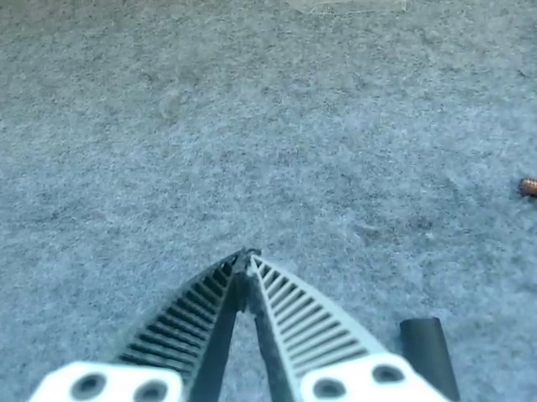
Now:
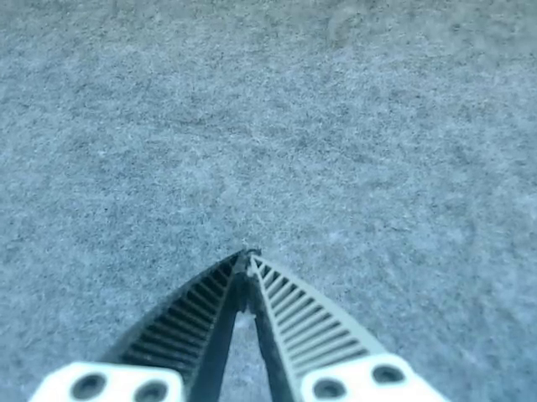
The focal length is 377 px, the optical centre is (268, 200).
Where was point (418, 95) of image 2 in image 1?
[244, 152]
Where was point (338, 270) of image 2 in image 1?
hidden
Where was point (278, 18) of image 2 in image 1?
[117, 106]
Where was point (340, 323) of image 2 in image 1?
on the gripper
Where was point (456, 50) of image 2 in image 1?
[268, 109]
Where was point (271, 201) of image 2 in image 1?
[131, 275]
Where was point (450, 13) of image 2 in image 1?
[259, 79]
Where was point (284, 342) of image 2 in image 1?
on the gripper
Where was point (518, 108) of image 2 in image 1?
[322, 147]
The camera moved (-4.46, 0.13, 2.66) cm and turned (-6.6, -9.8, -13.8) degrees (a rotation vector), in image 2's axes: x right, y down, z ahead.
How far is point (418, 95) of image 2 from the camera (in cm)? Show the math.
In image 1: (244, 152)
Lens distortion: small
Without the rotation = (244, 152) rotated by (6.6, 9.8, 13.8) degrees = (326, 110)
Disparity in x = 326 - 418 = -92 px
Pixels from centre = 326 - 268 = 58 px
Depth = (focal length · move right - pixels from centre · move ahead) / disparity = (377 · (-4.46) - 58 · 2.66) / (-92) = (-1681.42 - 154.28) / (-92) = -1835.7 / (-92) = 20.0 cm
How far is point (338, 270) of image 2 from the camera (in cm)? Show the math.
In image 1: hidden, so can't triangulate
Estimated depth ≈ 17.5 cm
